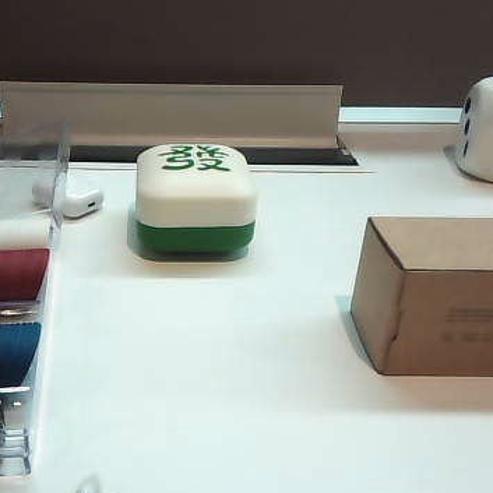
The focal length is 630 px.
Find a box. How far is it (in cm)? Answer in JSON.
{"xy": [458, 295], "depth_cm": 32.6}
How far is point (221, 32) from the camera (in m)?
0.68
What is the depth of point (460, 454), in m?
0.30
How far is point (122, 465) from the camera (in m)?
0.29
